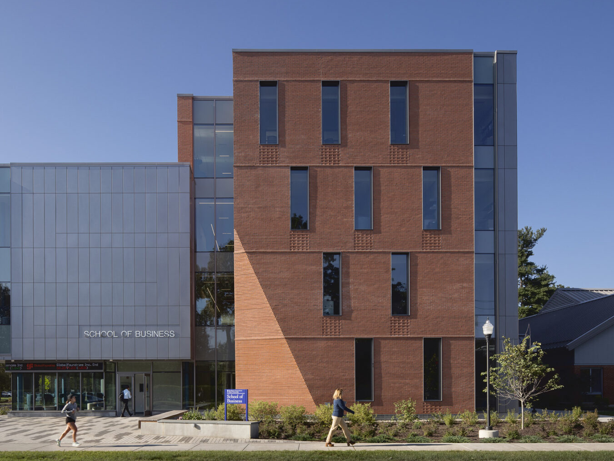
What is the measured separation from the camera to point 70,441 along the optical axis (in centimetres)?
2013

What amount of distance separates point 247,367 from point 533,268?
155ft

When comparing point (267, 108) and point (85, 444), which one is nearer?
point (85, 444)

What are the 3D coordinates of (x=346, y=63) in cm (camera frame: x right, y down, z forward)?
(178, -767, 2722)

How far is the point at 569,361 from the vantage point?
114 ft

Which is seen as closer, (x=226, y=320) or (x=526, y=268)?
(x=226, y=320)

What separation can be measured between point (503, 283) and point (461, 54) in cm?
1059

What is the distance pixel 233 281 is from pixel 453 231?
12137 millimetres

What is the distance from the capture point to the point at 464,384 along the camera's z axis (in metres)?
26.2

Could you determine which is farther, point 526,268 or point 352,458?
point 526,268

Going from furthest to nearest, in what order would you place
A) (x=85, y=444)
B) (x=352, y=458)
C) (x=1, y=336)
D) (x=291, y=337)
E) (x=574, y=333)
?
(x=574, y=333) → (x=1, y=336) → (x=291, y=337) → (x=85, y=444) → (x=352, y=458)

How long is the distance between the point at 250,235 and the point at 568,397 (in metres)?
21.1

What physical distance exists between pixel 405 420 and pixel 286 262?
333 inches

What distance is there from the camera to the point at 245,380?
25.9 meters

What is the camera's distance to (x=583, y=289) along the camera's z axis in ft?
169

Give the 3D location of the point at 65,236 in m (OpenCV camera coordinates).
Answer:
(-13.21, 0.32, 31.49)

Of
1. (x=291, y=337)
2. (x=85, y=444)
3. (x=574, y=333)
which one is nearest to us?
(x=85, y=444)

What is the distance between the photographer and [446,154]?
2717 cm

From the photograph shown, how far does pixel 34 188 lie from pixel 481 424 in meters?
25.1

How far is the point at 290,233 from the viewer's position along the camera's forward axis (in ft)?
87.1

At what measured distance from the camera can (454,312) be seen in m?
26.6

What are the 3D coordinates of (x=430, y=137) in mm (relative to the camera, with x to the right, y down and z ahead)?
(5582, -4210, 27208)

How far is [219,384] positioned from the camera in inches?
1257
